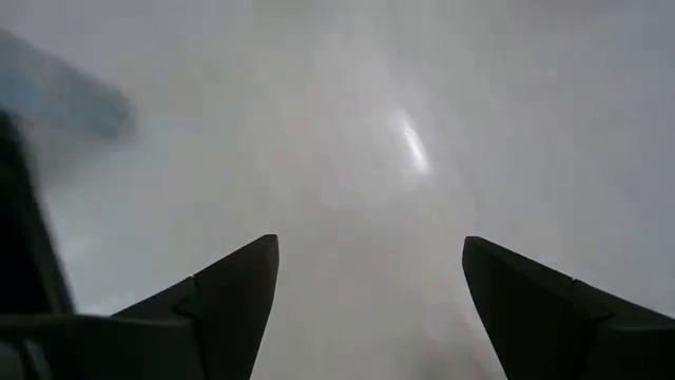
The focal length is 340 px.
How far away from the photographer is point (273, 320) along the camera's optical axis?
296mm

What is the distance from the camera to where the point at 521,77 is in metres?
0.310

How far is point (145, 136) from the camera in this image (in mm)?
318

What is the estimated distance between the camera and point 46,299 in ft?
0.981

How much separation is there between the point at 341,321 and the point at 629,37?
1.198 feet

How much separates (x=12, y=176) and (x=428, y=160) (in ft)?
1.231

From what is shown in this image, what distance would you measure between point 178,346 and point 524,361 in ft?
0.238

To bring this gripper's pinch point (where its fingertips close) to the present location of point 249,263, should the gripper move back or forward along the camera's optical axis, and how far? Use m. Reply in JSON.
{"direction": "back", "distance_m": 0.027}

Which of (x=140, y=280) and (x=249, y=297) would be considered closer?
(x=249, y=297)

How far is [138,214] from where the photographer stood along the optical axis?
1.021 ft

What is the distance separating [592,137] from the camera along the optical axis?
30.1cm

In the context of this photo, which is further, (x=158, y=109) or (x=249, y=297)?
(x=158, y=109)

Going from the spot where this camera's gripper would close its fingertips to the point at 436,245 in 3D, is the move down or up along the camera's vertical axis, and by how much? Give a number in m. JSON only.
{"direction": "down", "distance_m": 0.028}

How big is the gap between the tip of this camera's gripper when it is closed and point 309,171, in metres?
0.207

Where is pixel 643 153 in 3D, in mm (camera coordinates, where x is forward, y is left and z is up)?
(297, -266, 34)

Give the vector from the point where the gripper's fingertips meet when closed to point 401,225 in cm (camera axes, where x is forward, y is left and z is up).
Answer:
(19.1, -4.3, -1.1)

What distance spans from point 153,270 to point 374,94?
257 millimetres

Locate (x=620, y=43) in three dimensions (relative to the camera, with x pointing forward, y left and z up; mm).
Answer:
(309, -256, 135)

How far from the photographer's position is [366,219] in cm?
30.2

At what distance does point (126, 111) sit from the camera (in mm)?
317

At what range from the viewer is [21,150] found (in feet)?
1.033

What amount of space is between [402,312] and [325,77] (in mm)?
222

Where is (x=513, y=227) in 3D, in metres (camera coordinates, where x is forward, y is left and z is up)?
(0.295, -0.150, -0.031)

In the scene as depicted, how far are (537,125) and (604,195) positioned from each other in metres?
0.083
